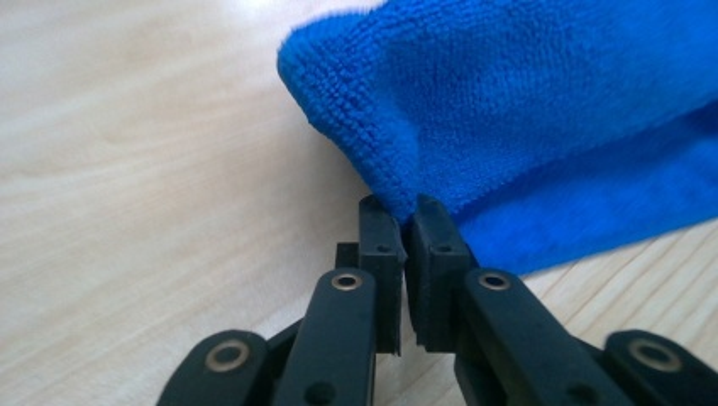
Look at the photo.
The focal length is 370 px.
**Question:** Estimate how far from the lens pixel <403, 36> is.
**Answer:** About 8.5 cm

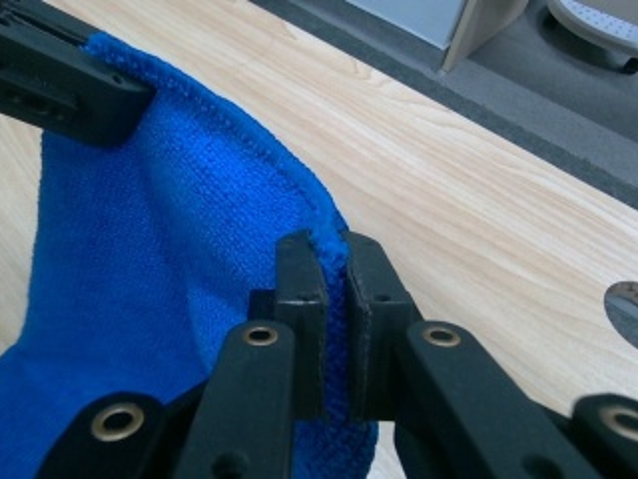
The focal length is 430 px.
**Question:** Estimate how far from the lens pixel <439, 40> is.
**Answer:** About 137.3 cm

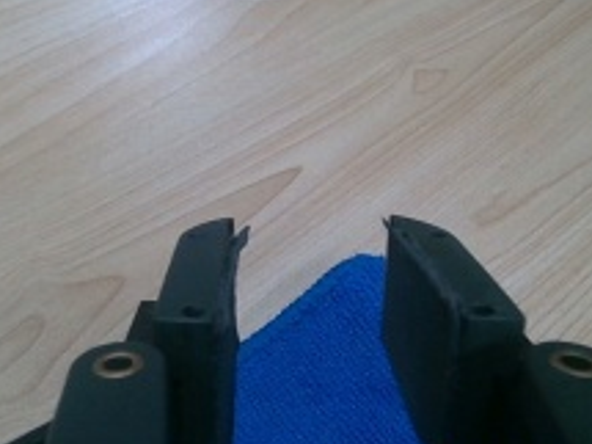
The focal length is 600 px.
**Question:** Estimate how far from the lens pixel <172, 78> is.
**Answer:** About 22.5 cm

